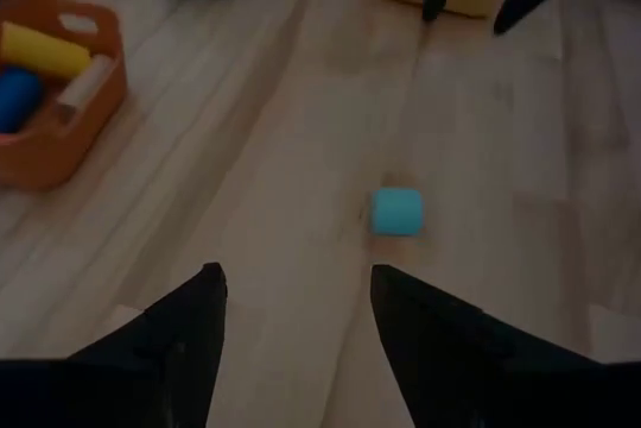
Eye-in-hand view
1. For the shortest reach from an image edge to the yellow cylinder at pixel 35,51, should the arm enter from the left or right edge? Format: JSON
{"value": "left"}
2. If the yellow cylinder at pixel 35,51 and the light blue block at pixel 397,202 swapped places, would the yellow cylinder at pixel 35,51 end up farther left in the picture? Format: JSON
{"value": "no"}
